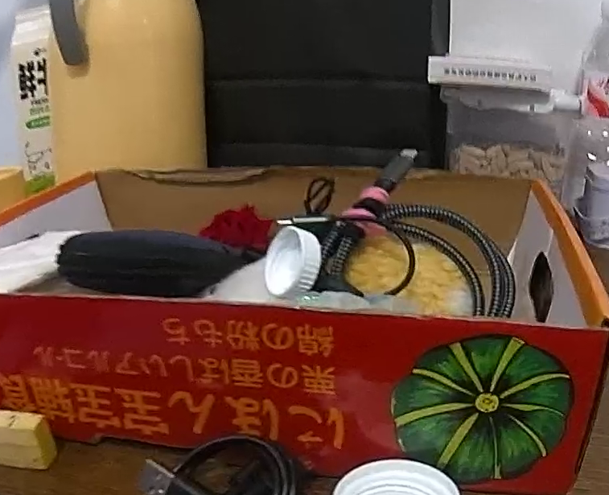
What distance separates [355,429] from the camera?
196mm

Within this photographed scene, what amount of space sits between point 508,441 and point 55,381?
176mm

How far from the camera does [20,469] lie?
0.219 meters

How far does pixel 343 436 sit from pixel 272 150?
407 millimetres

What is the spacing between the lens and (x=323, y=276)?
0.817ft

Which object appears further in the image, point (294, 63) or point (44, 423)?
point (294, 63)

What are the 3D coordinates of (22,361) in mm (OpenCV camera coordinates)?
(-118, 41, 226)

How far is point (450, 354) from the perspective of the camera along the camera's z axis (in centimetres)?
17.8

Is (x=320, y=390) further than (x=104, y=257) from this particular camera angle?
No

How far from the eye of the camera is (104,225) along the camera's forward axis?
17.59 inches

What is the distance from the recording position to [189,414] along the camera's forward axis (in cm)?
21.3

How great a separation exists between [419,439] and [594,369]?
63mm

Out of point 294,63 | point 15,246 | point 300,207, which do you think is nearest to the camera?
point 15,246

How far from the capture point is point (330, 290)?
0.804 ft

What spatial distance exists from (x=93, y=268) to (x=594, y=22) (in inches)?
20.69

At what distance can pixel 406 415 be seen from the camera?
0.189m

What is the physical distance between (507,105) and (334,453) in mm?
350

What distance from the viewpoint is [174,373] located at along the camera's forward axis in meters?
0.207

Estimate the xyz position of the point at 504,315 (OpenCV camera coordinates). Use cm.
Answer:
(8.8, 2.9, 25.3)

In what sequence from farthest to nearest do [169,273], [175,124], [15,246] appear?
[175,124] → [15,246] → [169,273]

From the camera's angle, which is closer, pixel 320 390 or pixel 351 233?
pixel 320 390

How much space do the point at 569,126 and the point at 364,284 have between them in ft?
0.961

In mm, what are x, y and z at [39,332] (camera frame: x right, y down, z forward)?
(-105, 28, 217)
